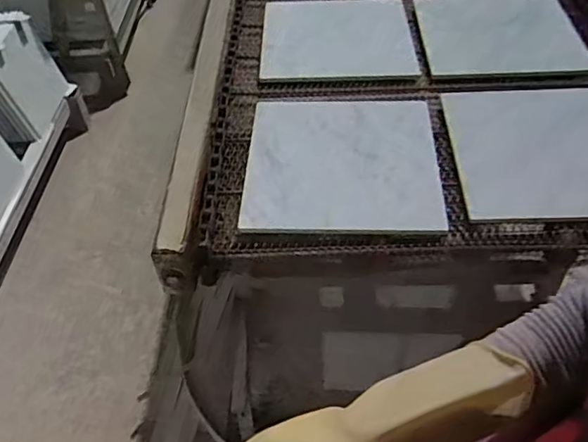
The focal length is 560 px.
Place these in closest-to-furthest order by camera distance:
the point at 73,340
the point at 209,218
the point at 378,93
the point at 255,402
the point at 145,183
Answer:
1. the point at 209,218
2. the point at 378,93
3. the point at 255,402
4. the point at 73,340
5. the point at 145,183

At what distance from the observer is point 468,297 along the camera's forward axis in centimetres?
154.8

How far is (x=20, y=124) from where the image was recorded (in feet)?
5.98

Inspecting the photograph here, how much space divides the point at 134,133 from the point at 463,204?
1537mm

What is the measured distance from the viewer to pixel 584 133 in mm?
886

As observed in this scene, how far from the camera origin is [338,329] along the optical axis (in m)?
1.53

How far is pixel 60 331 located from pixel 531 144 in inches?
50.05

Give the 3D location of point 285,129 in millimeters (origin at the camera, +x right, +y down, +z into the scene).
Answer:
(-14, -155, 950)

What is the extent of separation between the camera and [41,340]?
150.5 cm

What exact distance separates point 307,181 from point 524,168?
0.33 meters

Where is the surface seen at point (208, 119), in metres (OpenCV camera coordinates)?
(-0.151, -0.180, 0.994)

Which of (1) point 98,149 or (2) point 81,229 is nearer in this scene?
(2) point 81,229

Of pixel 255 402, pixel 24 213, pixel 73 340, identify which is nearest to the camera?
pixel 255 402

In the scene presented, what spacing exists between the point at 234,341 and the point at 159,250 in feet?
2.39

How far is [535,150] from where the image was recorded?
0.88m

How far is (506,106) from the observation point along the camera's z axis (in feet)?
3.12

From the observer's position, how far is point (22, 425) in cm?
134.2

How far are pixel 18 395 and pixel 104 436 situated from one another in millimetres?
249

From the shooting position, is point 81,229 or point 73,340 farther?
point 81,229

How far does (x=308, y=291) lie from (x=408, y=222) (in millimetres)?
760

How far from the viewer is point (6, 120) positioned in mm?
1783

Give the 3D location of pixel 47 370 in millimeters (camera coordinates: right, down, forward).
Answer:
(-639, 387, 1456)

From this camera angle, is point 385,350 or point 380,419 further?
point 385,350
